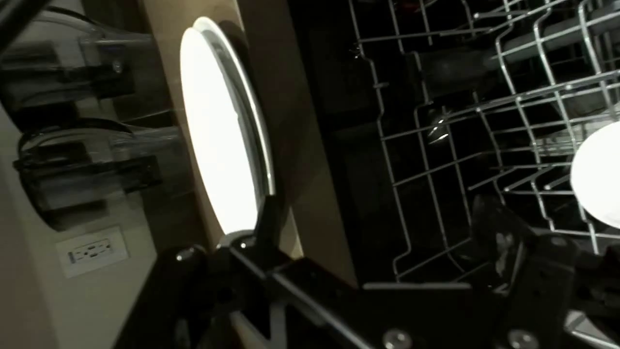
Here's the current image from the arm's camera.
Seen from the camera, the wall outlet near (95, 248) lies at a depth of 765mm.
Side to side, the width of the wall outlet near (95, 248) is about 79mm.
